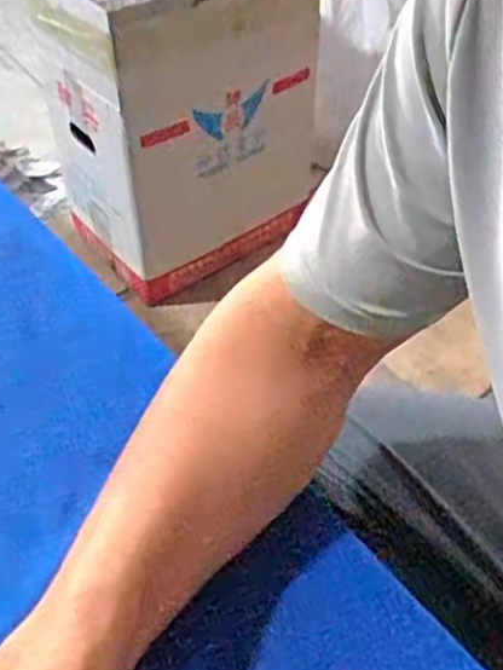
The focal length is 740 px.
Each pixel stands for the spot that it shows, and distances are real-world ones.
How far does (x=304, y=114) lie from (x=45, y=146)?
787 millimetres

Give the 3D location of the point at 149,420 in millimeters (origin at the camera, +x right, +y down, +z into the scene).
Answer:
(-51, 42, 366)

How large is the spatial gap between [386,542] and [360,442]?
0.236 ft

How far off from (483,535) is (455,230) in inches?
11.81

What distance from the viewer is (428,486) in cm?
53.7

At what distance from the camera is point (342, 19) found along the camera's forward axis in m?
1.391

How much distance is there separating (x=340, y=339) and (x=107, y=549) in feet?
0.516

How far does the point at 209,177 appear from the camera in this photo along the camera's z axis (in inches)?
47.83

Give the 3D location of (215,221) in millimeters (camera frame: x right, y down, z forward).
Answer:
(-63, -201, 1305)

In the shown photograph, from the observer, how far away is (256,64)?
3.735 feet

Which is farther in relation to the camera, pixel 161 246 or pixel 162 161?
pixel 161 246

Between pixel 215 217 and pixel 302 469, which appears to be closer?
pixel 302 469

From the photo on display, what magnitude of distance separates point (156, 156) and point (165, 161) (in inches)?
0.82

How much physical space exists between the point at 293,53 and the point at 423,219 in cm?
96.2

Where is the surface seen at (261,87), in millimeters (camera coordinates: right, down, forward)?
(16, -395, 1173)

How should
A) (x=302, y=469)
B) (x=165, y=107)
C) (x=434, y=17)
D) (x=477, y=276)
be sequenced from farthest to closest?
(x=165, y=107)
(x=302, y=469)
(x=477, y=276)
(x=434, y=17)

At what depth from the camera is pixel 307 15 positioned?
1.164 metres

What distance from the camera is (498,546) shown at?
52.9 cm

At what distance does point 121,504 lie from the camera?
0.328 meters

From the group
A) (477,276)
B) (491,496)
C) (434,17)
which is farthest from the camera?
(491,496)

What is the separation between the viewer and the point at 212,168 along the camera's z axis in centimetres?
120.4

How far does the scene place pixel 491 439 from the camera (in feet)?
1.802

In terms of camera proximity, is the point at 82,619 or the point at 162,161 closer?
the point at 82,619
